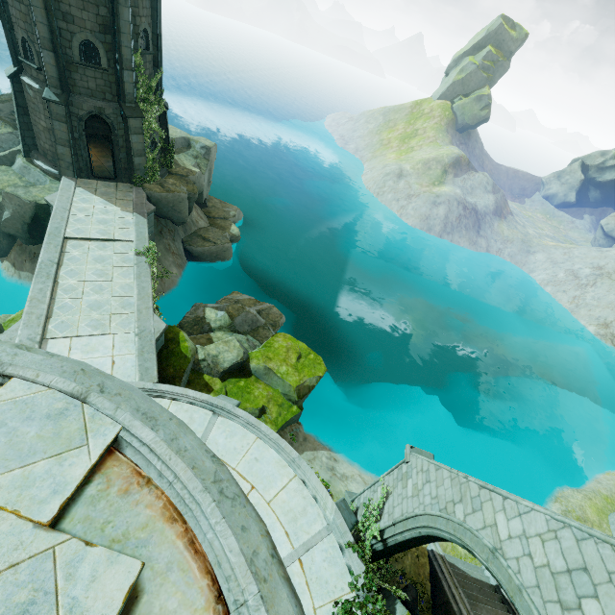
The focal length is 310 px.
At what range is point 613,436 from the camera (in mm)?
25016

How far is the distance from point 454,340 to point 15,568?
37.4 meters

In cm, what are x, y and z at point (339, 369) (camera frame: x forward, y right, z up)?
(2769, 290, -558)

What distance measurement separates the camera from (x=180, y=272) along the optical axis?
22109mm

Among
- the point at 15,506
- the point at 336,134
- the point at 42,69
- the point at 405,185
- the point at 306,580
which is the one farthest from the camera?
the point at 336,134

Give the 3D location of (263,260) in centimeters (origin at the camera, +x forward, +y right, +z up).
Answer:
(3709, -527, 562)

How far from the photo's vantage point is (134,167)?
733 inches

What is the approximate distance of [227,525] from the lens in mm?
2047

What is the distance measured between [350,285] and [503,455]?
23.6m

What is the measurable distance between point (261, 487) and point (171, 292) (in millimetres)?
15240

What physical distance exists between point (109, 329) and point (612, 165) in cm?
8094

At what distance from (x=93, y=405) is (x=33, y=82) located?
21956 mm

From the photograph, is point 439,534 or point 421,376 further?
point 421,376

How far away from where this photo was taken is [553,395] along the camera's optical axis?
27672 mm

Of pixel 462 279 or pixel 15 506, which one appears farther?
pixel 462 279

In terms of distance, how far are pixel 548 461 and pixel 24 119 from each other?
38886 mm

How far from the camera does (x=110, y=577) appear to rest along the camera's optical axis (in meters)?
1.72

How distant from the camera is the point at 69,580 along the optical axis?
5.48 feet

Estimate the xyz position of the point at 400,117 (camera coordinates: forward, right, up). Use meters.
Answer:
(59.97, 18.08, 37.01)

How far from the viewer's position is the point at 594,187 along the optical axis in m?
57.6

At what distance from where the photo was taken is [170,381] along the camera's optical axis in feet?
40.2

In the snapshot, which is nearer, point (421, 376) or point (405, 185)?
point (421, 376)

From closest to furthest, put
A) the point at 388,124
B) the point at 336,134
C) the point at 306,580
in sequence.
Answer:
the point at 306,580 → the point at 388,124 → the point at 336,134
